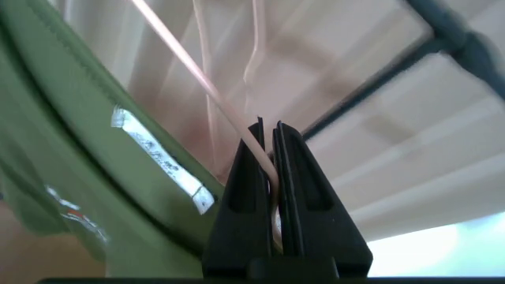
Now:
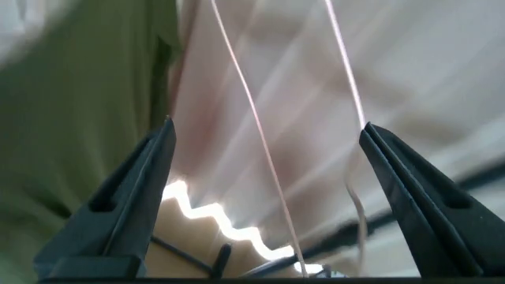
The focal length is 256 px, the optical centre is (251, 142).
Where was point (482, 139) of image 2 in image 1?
[385, 95]
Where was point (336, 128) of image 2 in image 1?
[275, 81]
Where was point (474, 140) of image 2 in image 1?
[380, 96]
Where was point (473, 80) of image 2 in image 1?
[376, 42]
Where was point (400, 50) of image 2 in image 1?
[322, 11]
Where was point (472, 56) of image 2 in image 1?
[373, 21]
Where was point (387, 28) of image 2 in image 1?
out of view
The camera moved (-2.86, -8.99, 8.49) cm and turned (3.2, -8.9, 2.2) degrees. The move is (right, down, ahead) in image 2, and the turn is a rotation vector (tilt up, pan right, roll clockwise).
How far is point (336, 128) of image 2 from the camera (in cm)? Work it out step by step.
Match in image 1: (275, 81)
Lens distortion: small
Without the rotation = (275, 81) rotated by (-3.2, 8.9, -2.2) degrees = (313, 93)
Parallax in y = 93 - 128 = -35 px
Pixels from centre = 93 - 142 = -49 px
Depth = (focal length · move down - pixels from centre · move ahead) / parallax = (256 · (-8.99) - (-49) · 8.49) / (-35) = (-2301.44 - (-416.01)) / (-35) = -1885.43 / (-35) = 53.9 cm
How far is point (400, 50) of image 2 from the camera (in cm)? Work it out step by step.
Match in image 1: (322, 11)
Lens distortion: small
Without the rotation = (322, 11) rotated by (-3.2, 8.9, -2.2) degrees = (359, 19)
Parallax in x = 359 - 400 = -41 px
Pixels from centre = 359 - 251 = 108 px
Depth = (focal length · move right - pixels from centre · move ahead) / parallax = (256 · (-2.86) - 108 · 8.49) / (-41) = (-732.16 - 916.92) / (-41) = -1649.08 / (-41) = 40.2 cm
